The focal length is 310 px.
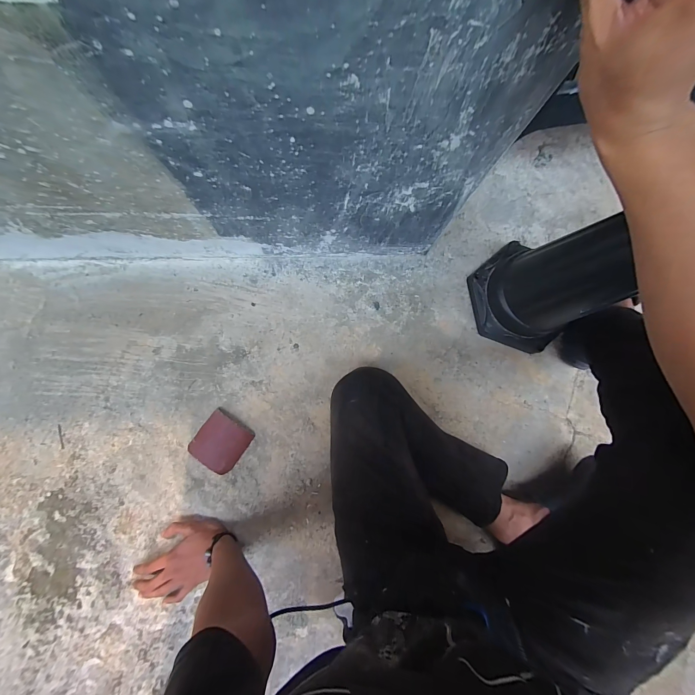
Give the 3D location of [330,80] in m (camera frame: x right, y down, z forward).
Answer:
(-0.015, -0.237, 0.273)

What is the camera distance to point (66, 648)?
1.813 ft

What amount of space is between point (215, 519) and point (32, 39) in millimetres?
679

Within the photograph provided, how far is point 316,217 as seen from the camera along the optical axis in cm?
50.7

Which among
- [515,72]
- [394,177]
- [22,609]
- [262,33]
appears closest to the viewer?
[262,33]

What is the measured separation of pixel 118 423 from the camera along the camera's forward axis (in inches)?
23.91

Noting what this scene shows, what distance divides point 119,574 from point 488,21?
0.924 metres

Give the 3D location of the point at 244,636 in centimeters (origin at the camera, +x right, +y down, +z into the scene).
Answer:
(-10.7, 30.0, 32.0)

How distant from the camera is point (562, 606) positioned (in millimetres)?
349

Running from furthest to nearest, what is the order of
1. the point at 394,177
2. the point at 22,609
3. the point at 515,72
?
1. the point at 22,609
2. the point at 394,177
3. the point at 515,72

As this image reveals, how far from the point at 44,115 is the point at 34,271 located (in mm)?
485

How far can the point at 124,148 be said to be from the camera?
0.344m

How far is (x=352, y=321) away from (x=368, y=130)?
387 millimetres

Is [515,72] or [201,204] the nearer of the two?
[515,72]

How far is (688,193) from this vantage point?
0.720 ft

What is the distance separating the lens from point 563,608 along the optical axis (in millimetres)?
348

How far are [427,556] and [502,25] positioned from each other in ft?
1.933

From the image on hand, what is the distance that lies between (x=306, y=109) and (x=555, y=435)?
0.766 m

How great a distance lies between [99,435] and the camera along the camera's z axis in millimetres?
602

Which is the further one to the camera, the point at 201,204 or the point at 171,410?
the point at 171,410

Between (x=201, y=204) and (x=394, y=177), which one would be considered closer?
(x=394, y=177)

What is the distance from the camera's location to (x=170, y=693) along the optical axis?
0.234m

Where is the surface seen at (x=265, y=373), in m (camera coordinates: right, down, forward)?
(-0.173, 0.055, 0.647)
